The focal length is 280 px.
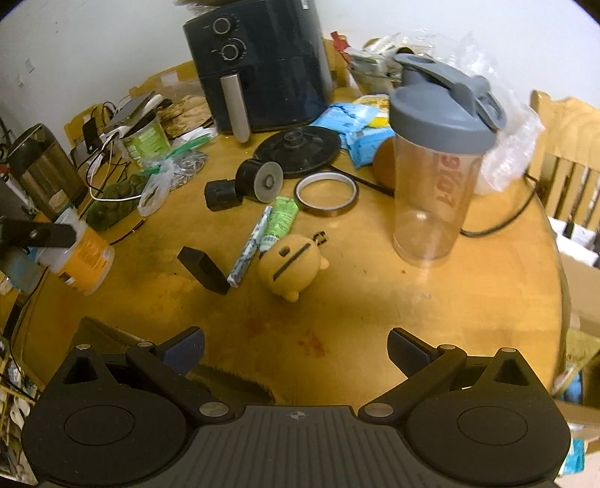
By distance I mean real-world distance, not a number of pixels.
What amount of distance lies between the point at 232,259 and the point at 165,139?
359 millimetres

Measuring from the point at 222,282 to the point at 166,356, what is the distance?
8.22 inches

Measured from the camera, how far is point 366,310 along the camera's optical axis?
264 millimetres

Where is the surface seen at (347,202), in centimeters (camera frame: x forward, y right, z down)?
(33.9, 5.6, -8.1)

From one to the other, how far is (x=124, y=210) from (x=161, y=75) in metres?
0.512

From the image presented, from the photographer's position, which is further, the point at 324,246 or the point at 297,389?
the point at 324,246

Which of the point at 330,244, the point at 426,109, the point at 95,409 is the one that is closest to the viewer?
the point at 95,409

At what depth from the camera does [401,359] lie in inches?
4.33

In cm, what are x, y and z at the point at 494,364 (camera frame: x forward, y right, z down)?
(7.1, 6.2, 3.1)

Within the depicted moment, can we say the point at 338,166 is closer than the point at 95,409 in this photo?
No

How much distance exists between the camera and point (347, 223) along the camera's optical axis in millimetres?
333

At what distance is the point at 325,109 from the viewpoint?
0.480m

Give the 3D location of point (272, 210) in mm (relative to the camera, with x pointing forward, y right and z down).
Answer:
(351, -38, -72)

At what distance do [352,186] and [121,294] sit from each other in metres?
0.353

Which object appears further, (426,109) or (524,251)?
(524,251)

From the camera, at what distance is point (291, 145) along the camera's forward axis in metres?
0.416

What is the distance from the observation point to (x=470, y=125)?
5.42 inches

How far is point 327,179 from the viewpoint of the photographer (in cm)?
38.7

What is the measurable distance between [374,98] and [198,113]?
15.29 inches

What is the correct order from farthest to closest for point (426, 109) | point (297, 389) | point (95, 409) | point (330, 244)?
point (330, 244)
point (297, 389)
point (426, 109)
point (95, 409)

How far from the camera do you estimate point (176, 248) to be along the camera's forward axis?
361 millimetres

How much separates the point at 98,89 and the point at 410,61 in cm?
105.3

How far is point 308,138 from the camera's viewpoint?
42.3 centimetres
